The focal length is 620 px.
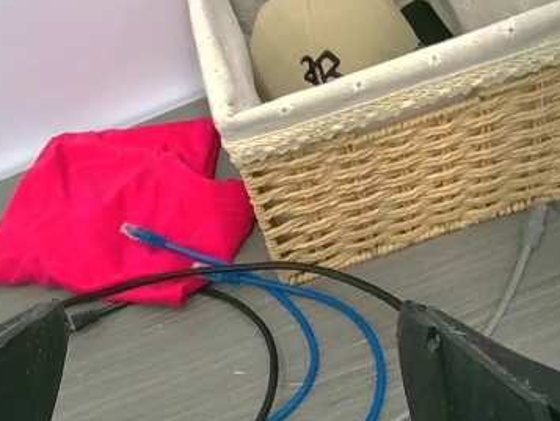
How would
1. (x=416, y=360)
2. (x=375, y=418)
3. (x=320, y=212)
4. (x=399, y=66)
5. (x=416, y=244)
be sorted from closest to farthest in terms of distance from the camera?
(x=416, y=360) < (x=399, y=66) < (x=375, y=418) < (x=320, y=212) < (x=416, y=244)

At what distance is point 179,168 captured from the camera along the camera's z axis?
620 mm

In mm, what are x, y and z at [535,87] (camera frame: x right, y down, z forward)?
(170, -82, 426)

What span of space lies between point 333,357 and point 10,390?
370 millimetres

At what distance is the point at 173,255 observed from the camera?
0.546 meters

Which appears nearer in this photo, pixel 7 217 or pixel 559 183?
pixel 559 183

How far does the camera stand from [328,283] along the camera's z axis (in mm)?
508

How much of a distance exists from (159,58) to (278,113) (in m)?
0.399

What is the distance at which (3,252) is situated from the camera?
0.582 meters

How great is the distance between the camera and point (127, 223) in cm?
55.3

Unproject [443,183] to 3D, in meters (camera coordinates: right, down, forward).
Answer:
(0.122, -0.020, 0.472)

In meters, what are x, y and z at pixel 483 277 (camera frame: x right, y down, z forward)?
(0.155, 0.052, 0.477)

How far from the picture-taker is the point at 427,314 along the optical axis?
13.1cm

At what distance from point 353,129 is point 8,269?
36.9cm

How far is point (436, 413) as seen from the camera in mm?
121

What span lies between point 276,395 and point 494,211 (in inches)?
9.02

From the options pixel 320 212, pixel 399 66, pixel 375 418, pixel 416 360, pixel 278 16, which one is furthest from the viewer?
pixel 278 16

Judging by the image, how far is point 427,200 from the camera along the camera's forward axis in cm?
48.0

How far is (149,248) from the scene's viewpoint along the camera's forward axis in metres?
0.557

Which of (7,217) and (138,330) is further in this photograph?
(7,217)

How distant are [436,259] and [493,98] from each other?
0.137 metres

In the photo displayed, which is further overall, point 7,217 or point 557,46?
point 7,217

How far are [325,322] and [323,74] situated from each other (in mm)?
222
